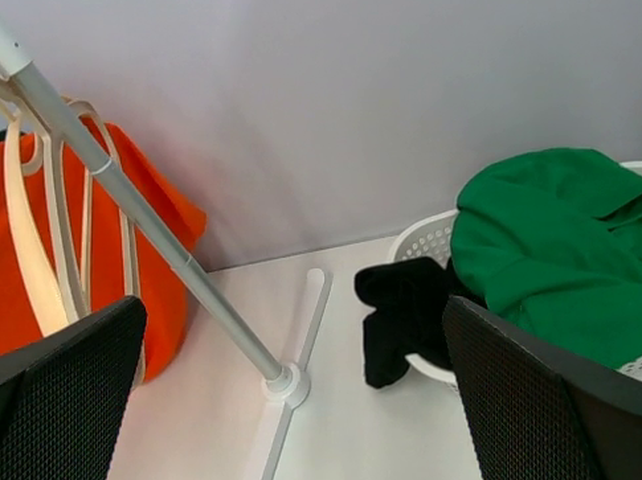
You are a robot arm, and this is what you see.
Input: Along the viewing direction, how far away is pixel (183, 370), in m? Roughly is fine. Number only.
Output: 0.76
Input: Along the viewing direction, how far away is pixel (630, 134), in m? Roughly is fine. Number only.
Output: 0.68
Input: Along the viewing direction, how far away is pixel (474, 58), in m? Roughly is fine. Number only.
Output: 0.62
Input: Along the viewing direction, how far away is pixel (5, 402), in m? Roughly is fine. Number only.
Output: 0.08
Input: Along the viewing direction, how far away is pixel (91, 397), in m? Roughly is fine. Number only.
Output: 0.11
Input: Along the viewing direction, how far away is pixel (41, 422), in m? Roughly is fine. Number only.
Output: 0.09
